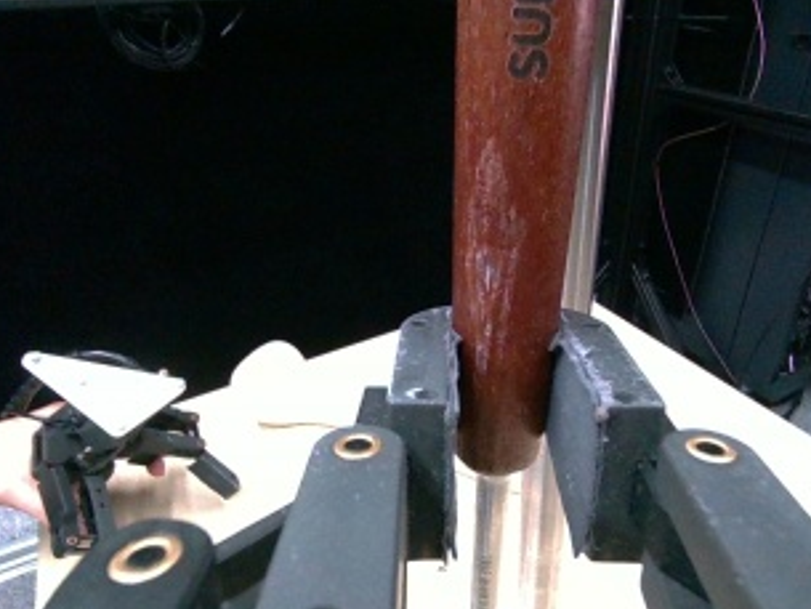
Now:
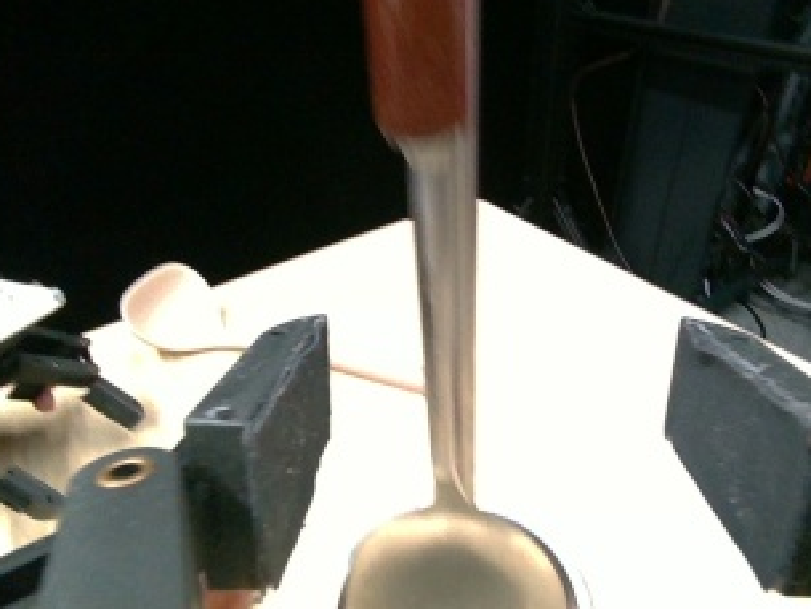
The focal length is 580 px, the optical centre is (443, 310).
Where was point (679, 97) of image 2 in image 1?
[768, 171]
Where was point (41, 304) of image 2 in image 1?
[167, 393]
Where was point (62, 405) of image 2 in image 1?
[170, 471]
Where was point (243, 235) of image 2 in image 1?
[329, 288]
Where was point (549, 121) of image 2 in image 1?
[630, 188]
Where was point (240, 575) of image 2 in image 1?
on the gripper
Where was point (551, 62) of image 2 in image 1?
[636, 132]
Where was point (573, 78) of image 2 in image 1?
[657, 148]
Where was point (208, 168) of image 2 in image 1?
[303, 227]
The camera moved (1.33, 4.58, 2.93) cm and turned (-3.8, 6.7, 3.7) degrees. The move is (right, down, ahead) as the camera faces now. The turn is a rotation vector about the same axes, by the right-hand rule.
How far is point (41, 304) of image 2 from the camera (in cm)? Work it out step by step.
In image 1: (167, 393)
Lens distortion: small
Corrected for the turn = (167, 393) rotated by (3.8, -6.7, -3.7) degrees = (87, 379)
Parallax in y = 379 - 304 = 75 px
Pixels from centre = 379 - 310 = 69 px
Depth = (focal length * move down - pixels from centre * move ahead) / parallax = (580 * 4.58 - 69 * 2.93) / 75 = (2656.4 - 202.17) / 75 = 2454.23 / 75 = 32.7 cm
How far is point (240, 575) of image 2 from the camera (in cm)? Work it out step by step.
In image 1: it moves with the camera, so can't triangulate
Depth: about 7.2 cm
